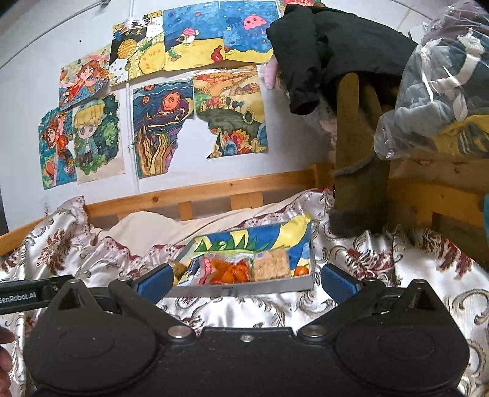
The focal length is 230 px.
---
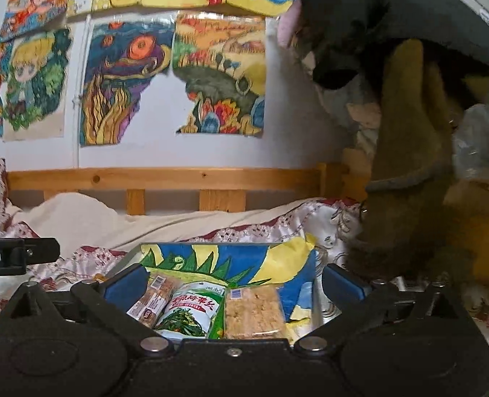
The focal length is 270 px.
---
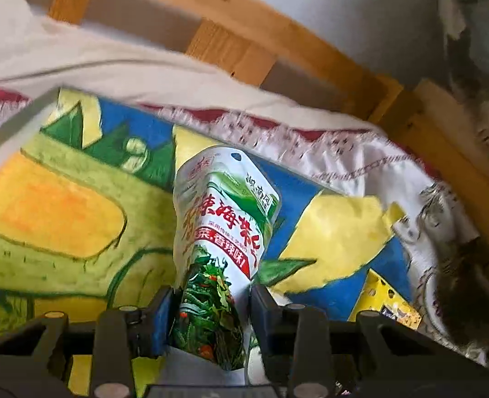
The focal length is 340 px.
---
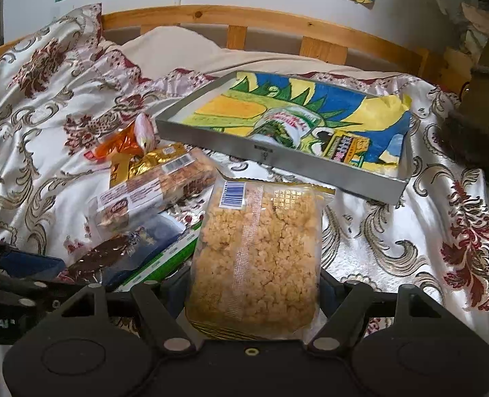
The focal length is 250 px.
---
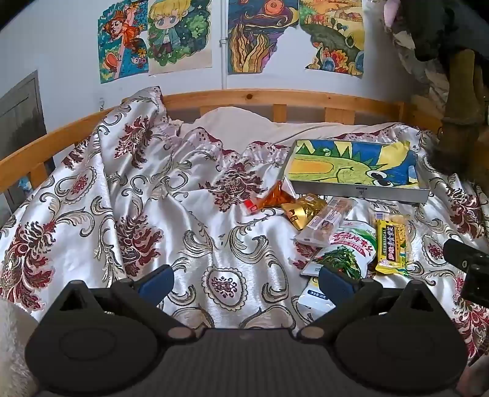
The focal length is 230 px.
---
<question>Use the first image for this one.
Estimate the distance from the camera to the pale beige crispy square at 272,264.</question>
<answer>The distance between the lens and the pale beige crispy square at 272,264 is 46.2 centimetres.</answer>
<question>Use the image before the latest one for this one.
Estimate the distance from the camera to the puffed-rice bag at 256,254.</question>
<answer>The picture puts the puffed-rice bag at 256,254 at a depth of 13.2 centimetres.</answer>
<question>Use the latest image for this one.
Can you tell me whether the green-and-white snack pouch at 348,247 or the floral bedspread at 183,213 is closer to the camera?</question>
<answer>Between the green-and-white snack pouch at 348,247 and the floral bedspread at 183,213, the one that comes first in depth is the green-and-white snack pouch.</answer>
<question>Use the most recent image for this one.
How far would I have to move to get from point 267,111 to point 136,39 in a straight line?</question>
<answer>The distance separating point 267,111 and point 136,39 is roughly 63.3 centimetres.</answer>
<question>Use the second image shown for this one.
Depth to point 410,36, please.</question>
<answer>The z-distance from the camera to point 410,36 is 28.9 centimetres.</answer>
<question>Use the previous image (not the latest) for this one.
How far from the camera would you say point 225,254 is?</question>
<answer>The camera sees point 225,254 at a depth of 13.4 centimetres.</answer>
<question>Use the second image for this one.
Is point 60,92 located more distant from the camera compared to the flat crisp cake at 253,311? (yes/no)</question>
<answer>Yes.</answer>
